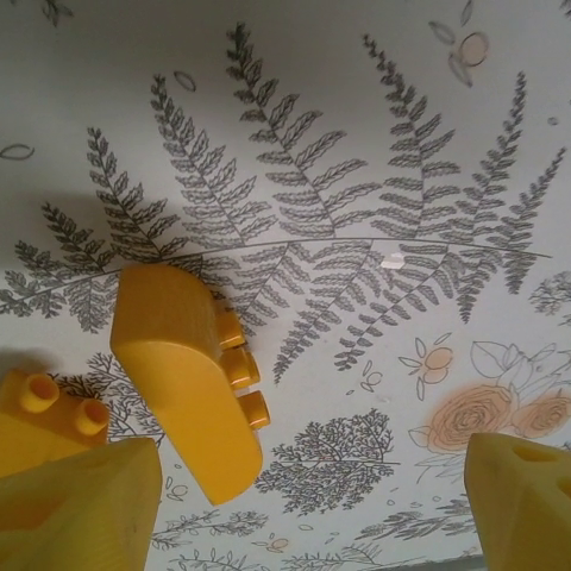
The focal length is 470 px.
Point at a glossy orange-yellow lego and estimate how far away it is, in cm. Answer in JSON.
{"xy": [176, 345], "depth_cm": 9.7}
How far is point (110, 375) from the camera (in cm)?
13.5
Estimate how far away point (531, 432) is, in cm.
20.9
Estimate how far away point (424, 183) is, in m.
0.127
